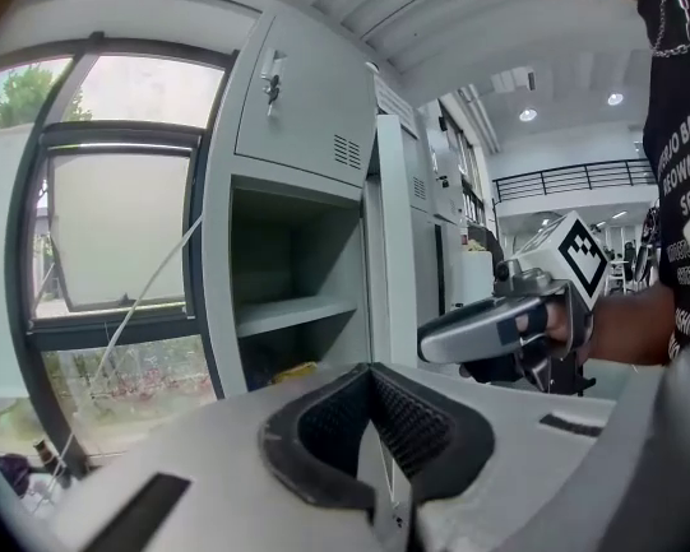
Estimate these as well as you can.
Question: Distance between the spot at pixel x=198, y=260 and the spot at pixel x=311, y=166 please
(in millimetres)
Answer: It's about 720 millimetres.

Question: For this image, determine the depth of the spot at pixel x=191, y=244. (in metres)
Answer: Depth: 0.722 metres.

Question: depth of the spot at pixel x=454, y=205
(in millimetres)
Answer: It's 759 millimetres away.

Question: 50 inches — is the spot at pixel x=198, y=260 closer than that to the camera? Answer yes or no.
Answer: Yes

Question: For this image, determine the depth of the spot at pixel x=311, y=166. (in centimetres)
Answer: About 30.3 centimetres.

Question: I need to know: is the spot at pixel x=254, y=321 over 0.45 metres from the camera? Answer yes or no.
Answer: No

